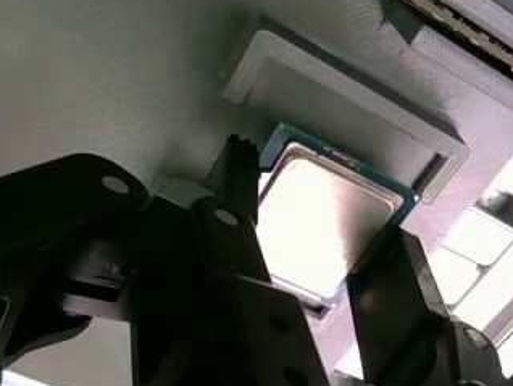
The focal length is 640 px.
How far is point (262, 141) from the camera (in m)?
0.161
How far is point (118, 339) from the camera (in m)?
0.198
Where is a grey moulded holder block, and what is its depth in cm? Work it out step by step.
Pixel: (281, 76)
Opposite edges: (236, 53), (457, 168)
Size in the image = sqrt((457 - 236)^2 + (168 - 53)^2) = 249 px
Actual size ≈ 5.9 cm
Distance = focal length * actual size / size in the image = 640 * 5.9 / 249 = 15.2 cm
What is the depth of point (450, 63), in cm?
12.9
